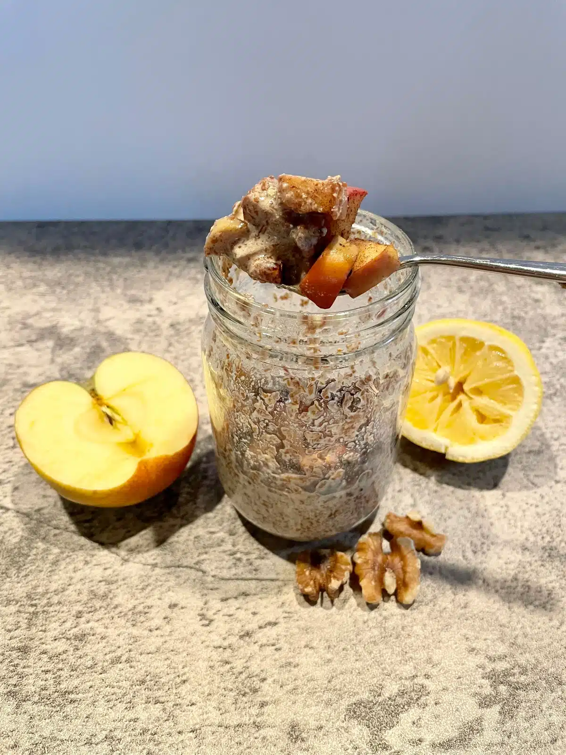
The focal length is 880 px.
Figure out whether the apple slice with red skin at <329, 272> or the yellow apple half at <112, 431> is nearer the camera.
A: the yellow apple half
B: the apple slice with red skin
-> B
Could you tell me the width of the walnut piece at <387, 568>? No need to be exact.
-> 1 inch
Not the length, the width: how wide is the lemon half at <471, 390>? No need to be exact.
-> 2 inches
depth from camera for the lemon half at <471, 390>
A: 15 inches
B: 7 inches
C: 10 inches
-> A
